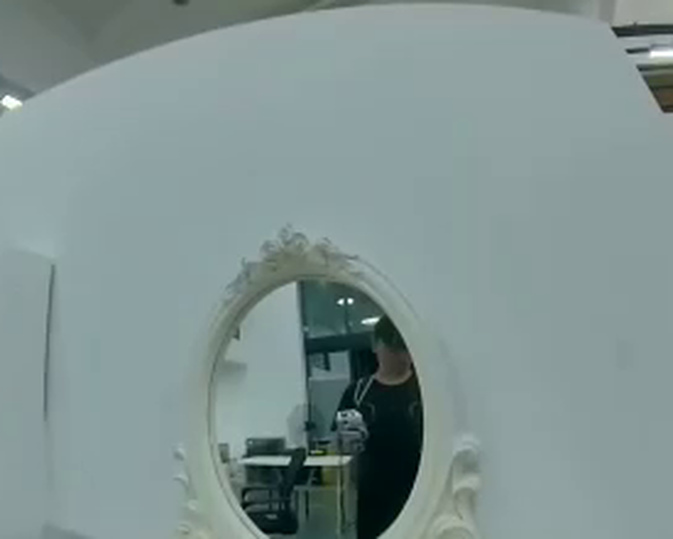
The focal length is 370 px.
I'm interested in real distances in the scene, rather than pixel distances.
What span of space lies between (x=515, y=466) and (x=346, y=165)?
66.8 centimetres

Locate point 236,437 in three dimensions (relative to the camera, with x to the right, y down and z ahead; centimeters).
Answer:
(-21.0, 35.7, 71.4)

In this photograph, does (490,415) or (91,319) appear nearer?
(490,415)

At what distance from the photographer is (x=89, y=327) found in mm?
1016

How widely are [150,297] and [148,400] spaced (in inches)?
11.27

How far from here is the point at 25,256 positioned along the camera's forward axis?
1.133 metres

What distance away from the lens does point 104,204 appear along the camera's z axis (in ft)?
3.858

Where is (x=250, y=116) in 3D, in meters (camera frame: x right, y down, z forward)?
(-0.220, -0.428, 1.008)

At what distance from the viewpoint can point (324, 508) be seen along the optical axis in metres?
0.608

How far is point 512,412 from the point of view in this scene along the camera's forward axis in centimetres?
56.7

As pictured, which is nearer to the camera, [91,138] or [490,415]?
[490,415]

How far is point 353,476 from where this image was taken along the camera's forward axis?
61.5cm

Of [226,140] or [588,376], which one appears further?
[226,140]

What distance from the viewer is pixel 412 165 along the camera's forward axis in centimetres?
78.2

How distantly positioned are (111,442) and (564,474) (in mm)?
1073

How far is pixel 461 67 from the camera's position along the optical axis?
2.747 feet

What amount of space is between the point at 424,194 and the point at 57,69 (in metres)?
5.840

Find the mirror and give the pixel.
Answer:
(331, 412)
